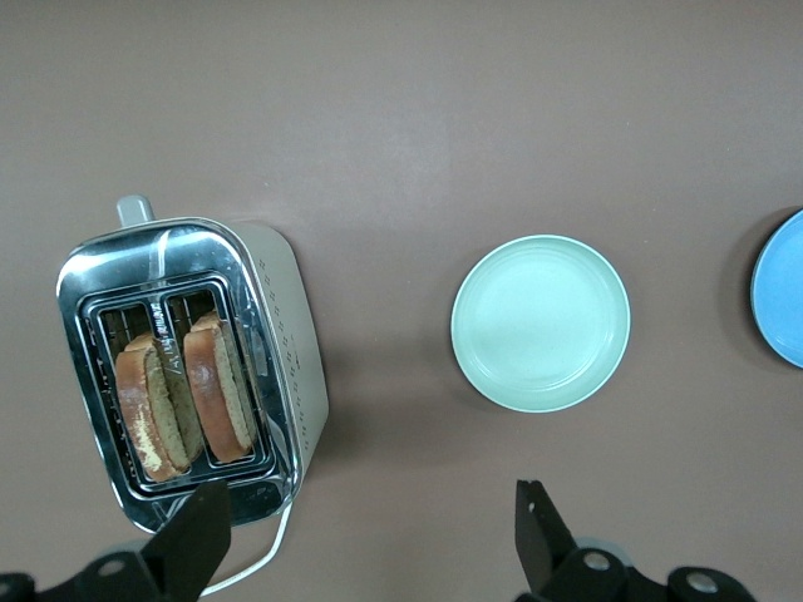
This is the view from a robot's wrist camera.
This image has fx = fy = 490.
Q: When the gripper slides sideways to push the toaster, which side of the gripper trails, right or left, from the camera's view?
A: right
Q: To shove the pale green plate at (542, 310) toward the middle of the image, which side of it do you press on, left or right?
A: right
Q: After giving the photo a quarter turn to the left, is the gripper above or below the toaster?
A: above
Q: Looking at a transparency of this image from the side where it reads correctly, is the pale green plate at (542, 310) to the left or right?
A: right
